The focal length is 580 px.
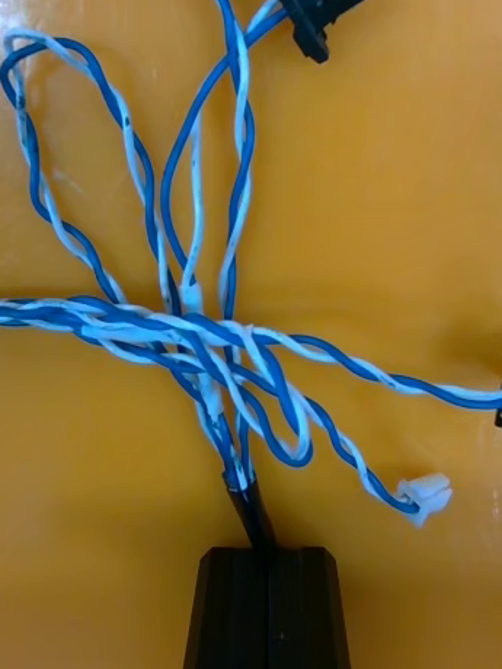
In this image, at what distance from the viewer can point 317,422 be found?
0.090 metres

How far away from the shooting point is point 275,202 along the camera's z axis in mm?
78

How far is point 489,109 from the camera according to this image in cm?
7.1

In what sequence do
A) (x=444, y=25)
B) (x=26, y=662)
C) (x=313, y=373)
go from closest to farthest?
(x=444, y=25)
(x=313, y=373)
(x=26, y=662)

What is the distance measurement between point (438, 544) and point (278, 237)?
0.061 metres

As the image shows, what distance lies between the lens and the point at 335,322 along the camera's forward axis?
0.277 ft

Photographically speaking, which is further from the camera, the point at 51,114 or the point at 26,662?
the point at 26,662

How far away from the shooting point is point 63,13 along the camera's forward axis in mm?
70

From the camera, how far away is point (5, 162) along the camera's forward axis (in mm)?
78

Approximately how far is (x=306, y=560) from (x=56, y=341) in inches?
2.18

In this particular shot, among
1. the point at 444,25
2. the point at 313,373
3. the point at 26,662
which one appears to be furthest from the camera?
the point at 26,662

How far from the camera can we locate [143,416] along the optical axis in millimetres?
93

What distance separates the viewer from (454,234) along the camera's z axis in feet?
0.257

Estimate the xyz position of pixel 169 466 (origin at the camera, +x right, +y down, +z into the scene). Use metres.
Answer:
(-0.013, 0.021, 0.097)

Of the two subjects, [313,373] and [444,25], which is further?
[313,373]

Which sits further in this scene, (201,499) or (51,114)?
(201,499)

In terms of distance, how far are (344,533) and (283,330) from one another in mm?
39

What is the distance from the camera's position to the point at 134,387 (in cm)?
9.1

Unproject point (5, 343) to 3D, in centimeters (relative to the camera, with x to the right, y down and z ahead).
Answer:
(-3.8, 0.1, 8.9)

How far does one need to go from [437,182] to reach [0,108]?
5.9 centimetres

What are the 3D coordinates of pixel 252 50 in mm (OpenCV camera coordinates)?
(0, -36, 70)

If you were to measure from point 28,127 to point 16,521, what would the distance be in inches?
2.65

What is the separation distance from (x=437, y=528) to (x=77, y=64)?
9.1cm
